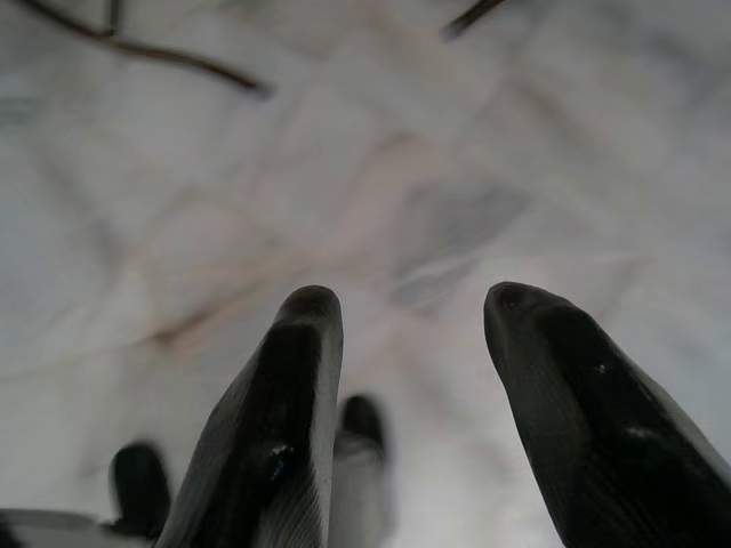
Compute the depth of pixel <366, 135> in camera coordinates.
[1] 81.4 centimeters
[2] 157.1 centimeters
Answer: [1]
Could you estimate how far pixel <62, 212> is from the camera?
[1] 50.6 centimeters
[2] 81.9 centimeters
Answer: [2]
What's the distance from my viewpoint to pixel <637, 268>?
[1] 39.6 centimeters
[2] 77.2 centimeters
Answer: [2]
How much distance lies between pixel <85, 143> and pixel <209, 264>, point to point?
[1] 34.1 centimeters
[2] 16.8 centimeters
Answer: [1]
At what distance from the camera does pixel <85, 143> appear?
[1] 84.1 centimeters
[2] 36.9 centimeters
[3] 55.7 centimeters
Answer: [1]
